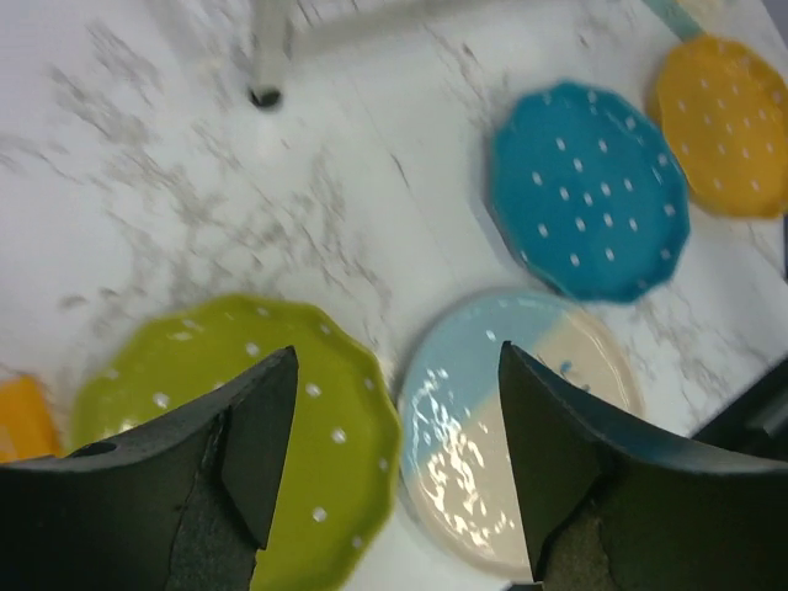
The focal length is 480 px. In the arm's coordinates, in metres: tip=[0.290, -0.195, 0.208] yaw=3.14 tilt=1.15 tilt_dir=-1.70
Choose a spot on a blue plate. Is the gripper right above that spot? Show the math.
Blue plate: pixel (589, 196)
Spot straight below the gripper: (324, 391)
Gap right in the picture: about 0.220 m
Gap up in the picture: about 0.167 m
Picture right, in the arm's axes = (cos(yaw), sin(yaw)) = (cos(3.14), sin(3.14)) = (-1.000, 0.002)
Picture up, in the arm's axes = (-sin(yaw), cos(yaw)) = (-0.002, -1.000)
Move = gap right * picture right + gap up * picture up = 0.220 * (-1.000, 0.002) + 0.167 * (-0.002, -1.000) = (-0.220, -0.167) m
Target = tip + move = (0.290, -0.195) + (-0.220, -0.167) = (0.070, -0.362) m
Length of the move = sqrt((-0.220)^2 + (-0.167)^2) = 0.276 m
Lined up (within 0.02 m)? 0.276 >= 0.02, so no
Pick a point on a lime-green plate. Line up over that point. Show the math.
Lime-green plate: pixel (337, 491)
Spot straight below the gripper: (324, 391)
Gap right in the picture: about 0.011 m
Gap up in the picture: about -0.063 m
Picture right, in the arm's axes = (cos(yaw), sin(yaw)) = (cos(3.14), sin(3.14)) = (-1.000, 0.002)
Picture up, in the arm's axes = (-sin(yaw), cos(yaw)) = (-0.002, -1.000)
Move = gap right * picture right + gap up * picture up = 0.011 * (-1.000, 0.002) + (-0.063) * (-0.002, -1.000) = (-0.011, 0.063) m
Target = tip + move = (0.290, -0.195) + (-0.011, 0.063) = (0.279, -0.132) m
Length of the move = sqrt((-0.011)^2 + 0.063^2) = 0.064 m
Lined up before the move (within 0.02 m)? 0.064 >= 0.02, so no
